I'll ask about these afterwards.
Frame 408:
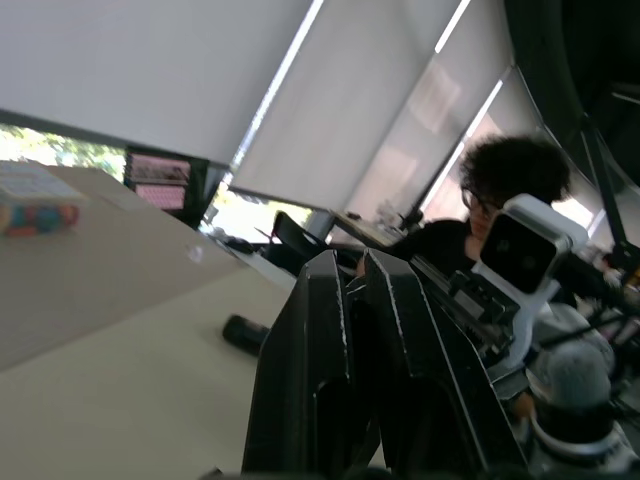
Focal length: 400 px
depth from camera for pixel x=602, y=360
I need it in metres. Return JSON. {"result_m": 0.291}
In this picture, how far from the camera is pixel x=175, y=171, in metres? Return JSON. {"result_m": 1.006}
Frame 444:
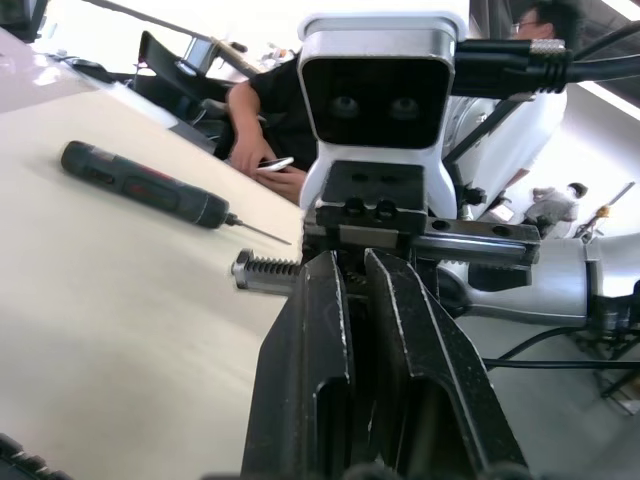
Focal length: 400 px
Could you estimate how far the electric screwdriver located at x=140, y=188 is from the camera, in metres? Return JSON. {"result_m": 0.401}
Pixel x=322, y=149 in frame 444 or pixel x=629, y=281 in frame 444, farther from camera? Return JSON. {"result": "pixel x=629, y=281 in frame 444"}
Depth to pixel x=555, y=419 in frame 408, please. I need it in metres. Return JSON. {"result_m": 0.307}
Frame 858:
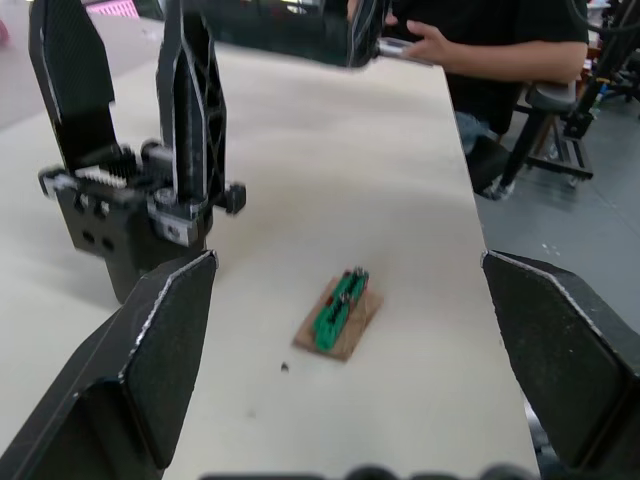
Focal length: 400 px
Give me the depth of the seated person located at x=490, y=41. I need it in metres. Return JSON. {"result_m": 0.849}
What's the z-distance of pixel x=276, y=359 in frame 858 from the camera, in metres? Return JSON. {"result_m": 0.182}
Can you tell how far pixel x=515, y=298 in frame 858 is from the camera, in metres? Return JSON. {"result_m": 0.085}
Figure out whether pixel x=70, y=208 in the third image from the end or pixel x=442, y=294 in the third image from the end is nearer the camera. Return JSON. {"result": "pixel x=442, y=294 in the third image from the end"}
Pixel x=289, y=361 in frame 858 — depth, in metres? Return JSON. {"result_m": 0.181}
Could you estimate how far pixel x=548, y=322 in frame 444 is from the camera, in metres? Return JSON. {"result_m": 0.270}
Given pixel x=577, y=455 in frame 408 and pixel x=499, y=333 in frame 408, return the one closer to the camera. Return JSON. {"result": "pixel x=499, y=333 in frame 408"}
